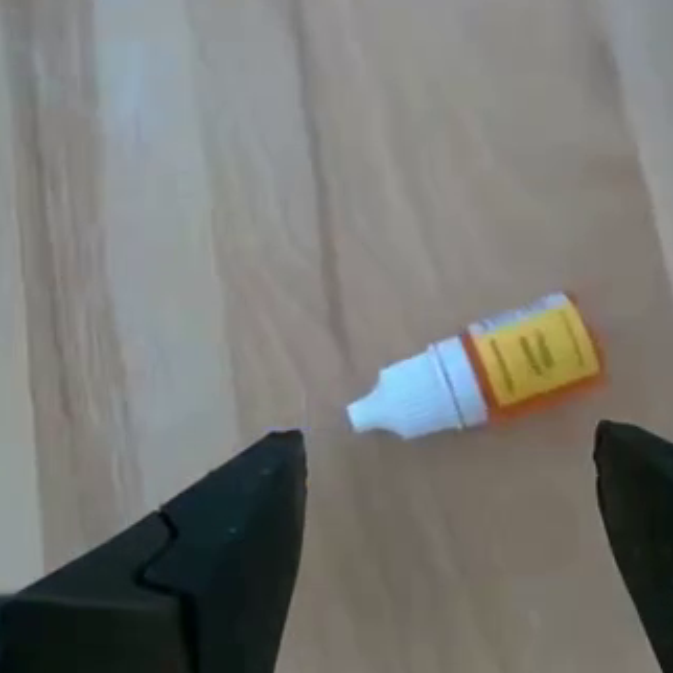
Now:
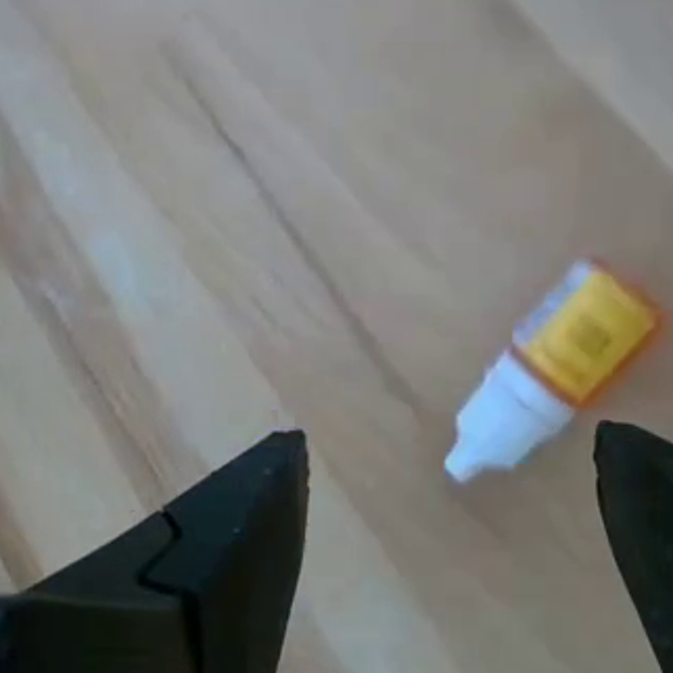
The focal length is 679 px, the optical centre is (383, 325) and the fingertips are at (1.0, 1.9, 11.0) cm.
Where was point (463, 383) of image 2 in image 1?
[400, 346]
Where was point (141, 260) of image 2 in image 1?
[151, 83]
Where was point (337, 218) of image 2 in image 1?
[361, 149]
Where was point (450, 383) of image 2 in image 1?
[387, 342]
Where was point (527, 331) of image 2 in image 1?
[486, 326]
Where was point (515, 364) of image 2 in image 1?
[460, 349]
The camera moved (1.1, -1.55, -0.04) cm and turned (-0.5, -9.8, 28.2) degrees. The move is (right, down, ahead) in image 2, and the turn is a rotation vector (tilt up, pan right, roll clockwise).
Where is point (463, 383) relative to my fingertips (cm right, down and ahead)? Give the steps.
Same point in image 1: (400, 346)
Lens distortion: small
Corrected for the turn = (400, 346) rotated by (0.5, 9.8, -28.2) degrees = (520, 301)
Parallax in y = 301 - 383 = -82 px
Pixels from centre = 301 - 325 = -24 px
Depth = (focal length * move down - pixels from centre * move ahead) / parallax = (679 * (-1.55) - (-24) * (-0.04)) / (-82) = (-1052.45 - 0.96) / (-82) = -1053.41 / (-82) = 12.8 cm
Right of the camera = (x - centre x) * depth / focal length = (463 - 383) * 12.8 / 679 = 1.5 cm
Down from the camera = (y - centre y) * depth / focal length = (383 - 325) * 12.8 / 679 = 1.1 cm
From the fingertips = (right, down, depth) - fingertips = (1.5, 1.1, 12.8) - (1.0, 1.9, 11.0) = (0.5, -0.8, 1.8) cm
Would closing now pinch that exact spot? no
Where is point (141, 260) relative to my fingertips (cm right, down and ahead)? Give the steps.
Same point in image 1: (151, 83)
Lens distortion: small
Corrected for the turn = (151, 83) rotated by (0.5, 9.8, -28.2) degrees = (188, 194)
Parallax in y = 194 - 260 = -66 px
Pixels from centre = 194 - 325 = -131 px
Depth = (focal length * move down - pixels from centre * move ahead) / parallax = (679 * (-1.55) - (-131) * (-0.04)) / (-66) = (-1052.45 - 5.24) / (-66) = -1057.69 / (-66) = 16.0 cm
Right of the camera = (x - centre x) * depth / focal length = (141 - 383) * 16.0 / 679 = -5.7 cm
Down from the camera = (y - centre y) * depth / focal length = (260 - 325) * 16.0 / 679 = -1.5 cm
From the fingertips = (right, down, depth) - fingertips = (-5.7, -1.5, 16.0) - (1.0, 1.9, 11.0) = (-6.7, -3.4, 5.0) cm
Would closing now pinch that exact spot? no
